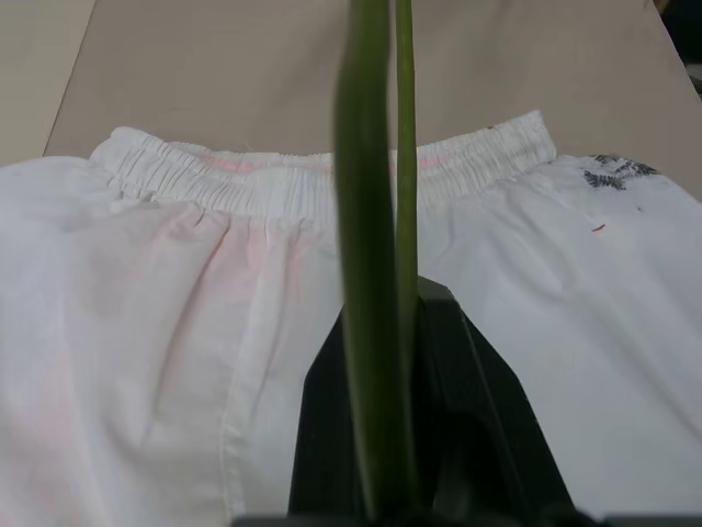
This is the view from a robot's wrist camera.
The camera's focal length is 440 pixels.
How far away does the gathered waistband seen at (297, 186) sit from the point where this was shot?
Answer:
8.3 in
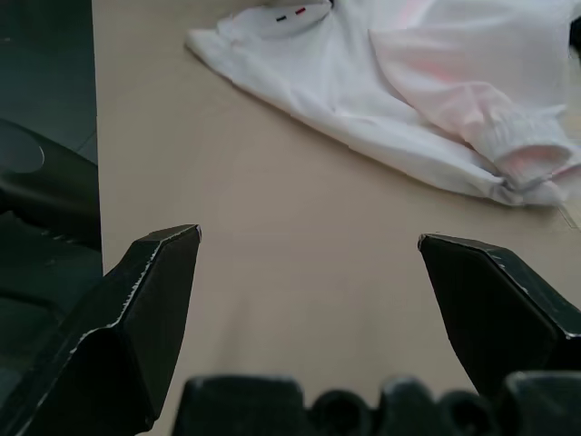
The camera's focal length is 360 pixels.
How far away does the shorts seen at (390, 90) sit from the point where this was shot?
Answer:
13.2 in
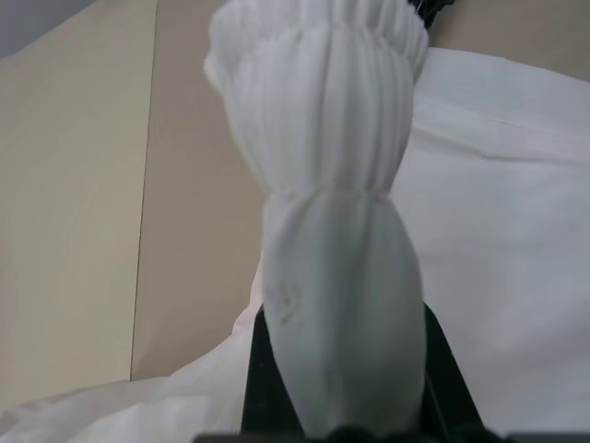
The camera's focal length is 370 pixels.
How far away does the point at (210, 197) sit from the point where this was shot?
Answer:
11.2 in
